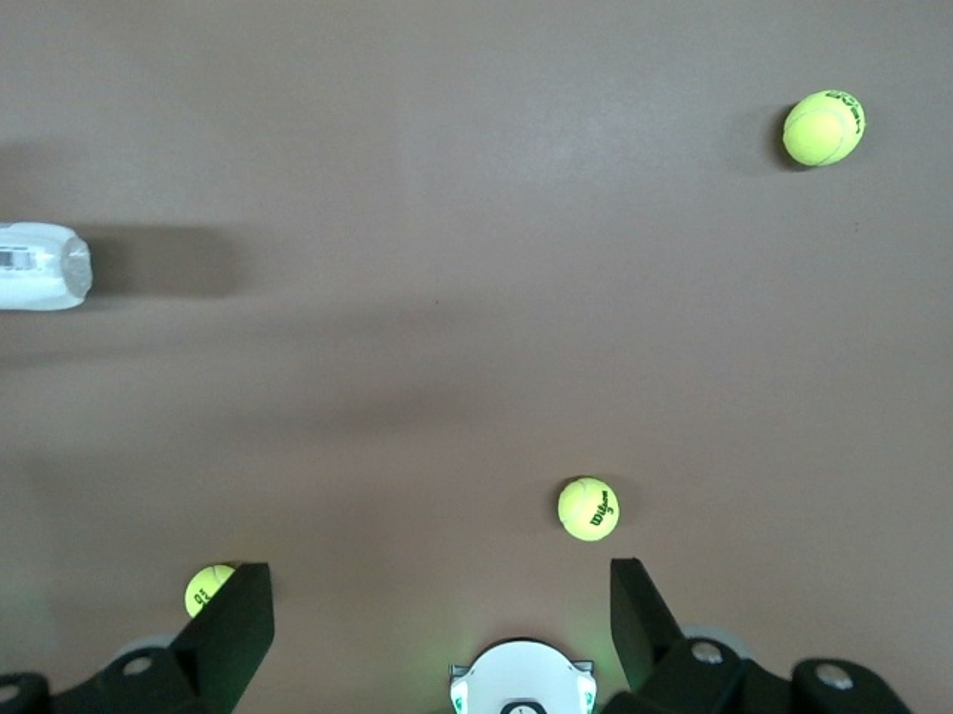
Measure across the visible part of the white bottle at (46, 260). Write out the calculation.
True size ≈ 8.6 cm
Opposite edges: (46, 223), (46, 310)
Apparent size = 310 - 223 = 87 px
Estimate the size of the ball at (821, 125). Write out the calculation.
True size ≈ 6.5 cm
Opposite edges: (799, 103), (848, 152)
Apparent size = √((848 - 799)² + (152 - 103)²) = 69 px
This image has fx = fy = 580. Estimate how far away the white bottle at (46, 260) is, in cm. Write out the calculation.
Distance from the camera = focal length · true size / apparent size = 580 · 8.6 / 87 = 57.3 cm
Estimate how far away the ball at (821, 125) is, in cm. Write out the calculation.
Distance from the camera = focal length · true size / apparent size = 580 · 6.5 / 69 = 54.6 cm
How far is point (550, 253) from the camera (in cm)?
61.7
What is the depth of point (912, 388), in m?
0.64
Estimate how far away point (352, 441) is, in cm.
68.0
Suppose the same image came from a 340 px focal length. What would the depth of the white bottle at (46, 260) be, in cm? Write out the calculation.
Distance from the camera = focal length · true size / apparent size = 340 · 8.6 / 87 = 33.6 cm
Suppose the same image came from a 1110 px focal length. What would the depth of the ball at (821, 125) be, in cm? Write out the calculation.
Distance from the camera = focal length · true size / apparent size = 1110 · 6.5 / 69 = 104.6 cm
